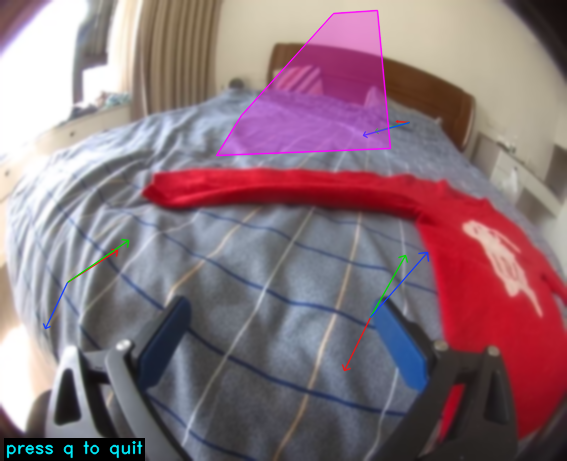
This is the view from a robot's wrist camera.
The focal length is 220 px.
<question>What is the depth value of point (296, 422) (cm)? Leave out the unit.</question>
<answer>8.0</answer>
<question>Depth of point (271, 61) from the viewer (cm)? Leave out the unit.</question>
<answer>147.1</answer>
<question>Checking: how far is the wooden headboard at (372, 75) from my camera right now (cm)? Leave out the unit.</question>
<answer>126.5</answer>
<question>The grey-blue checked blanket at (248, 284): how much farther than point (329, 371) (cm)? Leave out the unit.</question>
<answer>4.0</answer>
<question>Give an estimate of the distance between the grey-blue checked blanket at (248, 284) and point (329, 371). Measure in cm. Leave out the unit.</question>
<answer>7.4</answer>
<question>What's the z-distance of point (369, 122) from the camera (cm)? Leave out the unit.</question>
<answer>98.6</answer>
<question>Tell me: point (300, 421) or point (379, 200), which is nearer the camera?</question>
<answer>point (300, 421)</answer>
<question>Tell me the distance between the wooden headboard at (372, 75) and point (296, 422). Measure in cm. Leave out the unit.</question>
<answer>193.7</answer>
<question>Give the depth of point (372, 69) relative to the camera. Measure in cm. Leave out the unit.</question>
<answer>124.5</answer>
